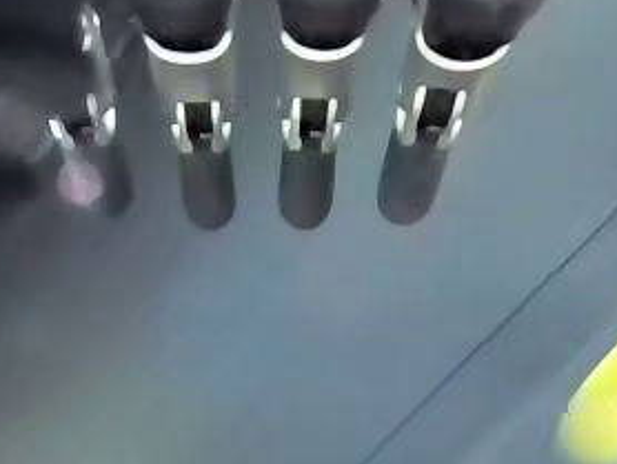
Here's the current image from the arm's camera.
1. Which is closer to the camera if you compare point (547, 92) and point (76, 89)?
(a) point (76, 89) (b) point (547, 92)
(a) point (76, 89)
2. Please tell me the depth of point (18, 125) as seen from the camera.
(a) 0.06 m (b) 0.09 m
(b) 0.09 m
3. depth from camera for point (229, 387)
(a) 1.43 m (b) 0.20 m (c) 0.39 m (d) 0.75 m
(c) 0.39 m
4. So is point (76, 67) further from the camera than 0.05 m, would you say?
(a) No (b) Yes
(b) Yes
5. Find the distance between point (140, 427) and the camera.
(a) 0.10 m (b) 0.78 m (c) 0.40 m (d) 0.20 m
(c) 0.40 m
